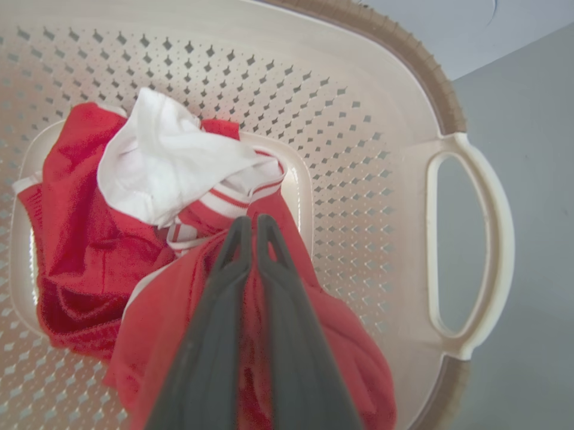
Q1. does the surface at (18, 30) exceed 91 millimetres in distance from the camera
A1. yes

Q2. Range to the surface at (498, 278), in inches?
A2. Maybe 5.8 inches.

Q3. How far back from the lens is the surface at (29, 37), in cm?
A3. Approximately 14.2 centimetres.

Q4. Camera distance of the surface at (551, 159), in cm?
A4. 41.6 centimetres from the camera.

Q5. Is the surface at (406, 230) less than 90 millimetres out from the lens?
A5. no

